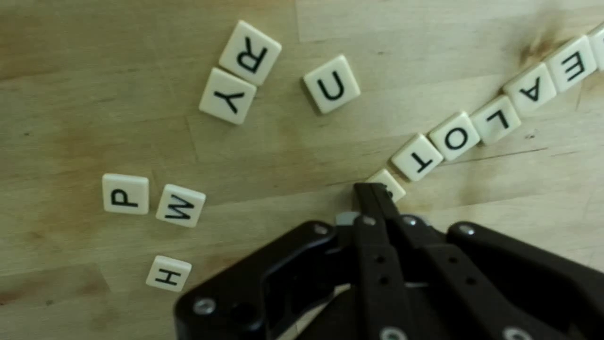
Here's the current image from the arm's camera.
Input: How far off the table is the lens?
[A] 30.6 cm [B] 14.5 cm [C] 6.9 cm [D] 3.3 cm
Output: [B]
